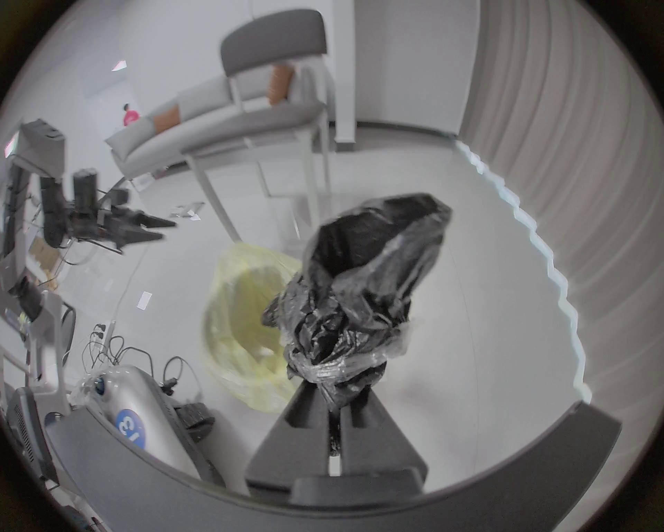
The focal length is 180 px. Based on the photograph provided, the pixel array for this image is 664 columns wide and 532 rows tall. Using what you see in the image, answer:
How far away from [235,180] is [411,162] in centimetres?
120.6

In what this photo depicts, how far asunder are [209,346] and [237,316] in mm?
84

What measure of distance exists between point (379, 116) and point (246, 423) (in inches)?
90.74

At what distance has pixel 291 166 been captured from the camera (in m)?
1.080

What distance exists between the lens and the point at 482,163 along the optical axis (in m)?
1.091

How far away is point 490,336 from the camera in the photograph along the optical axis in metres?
0.443

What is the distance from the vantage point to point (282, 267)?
1.103ft

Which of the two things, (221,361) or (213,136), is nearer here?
(221,361)

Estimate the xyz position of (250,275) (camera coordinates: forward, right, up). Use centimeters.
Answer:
(34.8, -16.5, -1.6)

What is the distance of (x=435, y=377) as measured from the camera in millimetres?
407

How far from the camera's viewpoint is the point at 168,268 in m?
0.663

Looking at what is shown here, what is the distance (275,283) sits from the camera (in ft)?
1.163

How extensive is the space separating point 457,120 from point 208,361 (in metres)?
2.457

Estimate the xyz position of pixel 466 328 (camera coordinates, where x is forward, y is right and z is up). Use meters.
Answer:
(0.469, 0.430, -0.196)

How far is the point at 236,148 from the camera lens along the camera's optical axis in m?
0.356

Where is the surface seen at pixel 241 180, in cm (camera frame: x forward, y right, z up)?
(103.6, -58.5, 56.8)

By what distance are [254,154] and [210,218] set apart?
653 millimetres

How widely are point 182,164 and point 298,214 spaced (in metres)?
1.954

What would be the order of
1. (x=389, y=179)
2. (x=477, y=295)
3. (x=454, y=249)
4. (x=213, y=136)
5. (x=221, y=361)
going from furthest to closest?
(x=389, y=179)
(x=454, y=249)
(x=477, y=295)
(x=213, y=136)
(x=221, y=361)

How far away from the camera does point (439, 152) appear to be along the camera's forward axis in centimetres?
123.5

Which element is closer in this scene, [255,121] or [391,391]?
[255,121]

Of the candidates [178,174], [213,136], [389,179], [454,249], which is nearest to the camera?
[213,136]

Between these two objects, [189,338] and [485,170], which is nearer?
[189,338]
